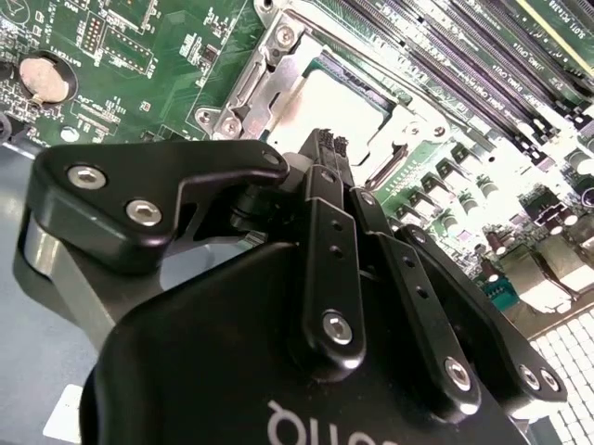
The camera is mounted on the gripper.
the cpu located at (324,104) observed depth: 16 cm
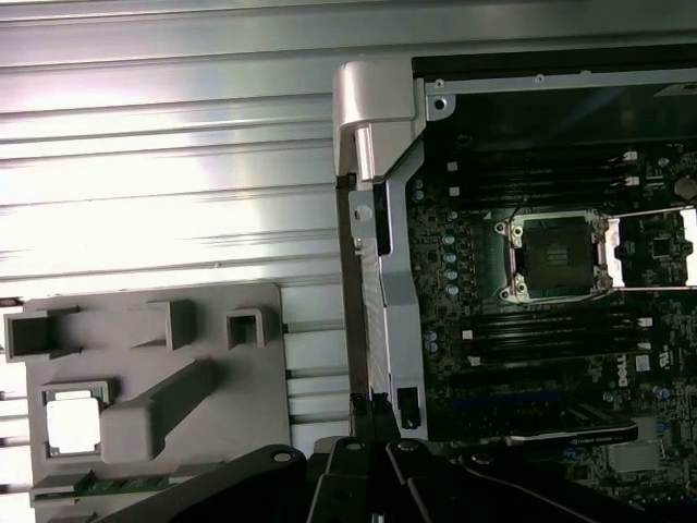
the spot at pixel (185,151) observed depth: 37 cm
